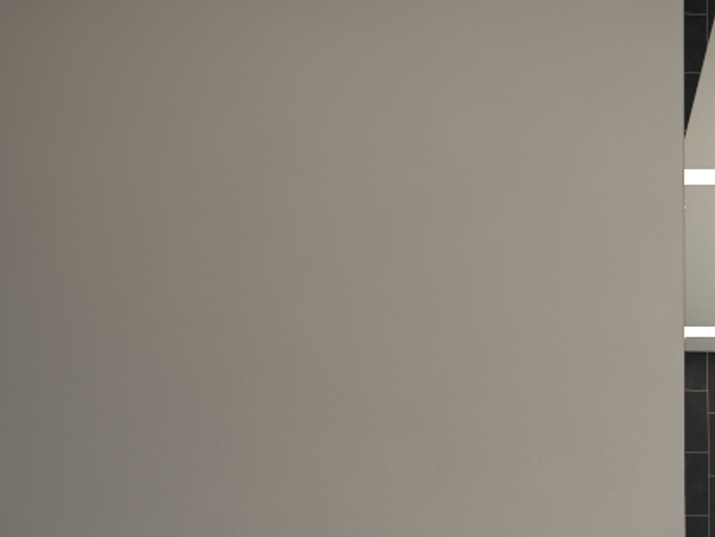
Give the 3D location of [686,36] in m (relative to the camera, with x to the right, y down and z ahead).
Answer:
(1.50, -1.02, 7.08)

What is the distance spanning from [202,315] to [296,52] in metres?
1.29

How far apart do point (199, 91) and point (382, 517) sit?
6.93 ft

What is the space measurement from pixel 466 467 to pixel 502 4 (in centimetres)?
216

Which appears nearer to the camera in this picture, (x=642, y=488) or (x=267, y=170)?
(x=642, y=488)

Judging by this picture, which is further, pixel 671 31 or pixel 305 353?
pixel 671 31

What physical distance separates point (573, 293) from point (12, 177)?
253cm

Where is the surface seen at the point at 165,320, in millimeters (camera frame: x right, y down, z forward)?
(-837, 240, 6780)

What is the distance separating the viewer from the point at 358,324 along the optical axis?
6699 mm

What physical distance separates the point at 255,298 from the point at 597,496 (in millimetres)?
1739

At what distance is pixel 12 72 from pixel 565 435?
296 cm

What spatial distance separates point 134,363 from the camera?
672cm

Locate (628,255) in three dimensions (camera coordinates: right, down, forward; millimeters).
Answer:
(1195, -66, 6710)

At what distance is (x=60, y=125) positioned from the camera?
23.5 feet

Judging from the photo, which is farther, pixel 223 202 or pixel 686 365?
pixel 223 202

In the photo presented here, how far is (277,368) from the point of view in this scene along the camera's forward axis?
6653mm

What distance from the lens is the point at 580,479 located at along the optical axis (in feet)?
20.8

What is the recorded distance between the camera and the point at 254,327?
22.1 feet

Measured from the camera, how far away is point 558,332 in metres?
6.60

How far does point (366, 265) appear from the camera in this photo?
680 cm

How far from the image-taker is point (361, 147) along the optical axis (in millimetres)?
7012
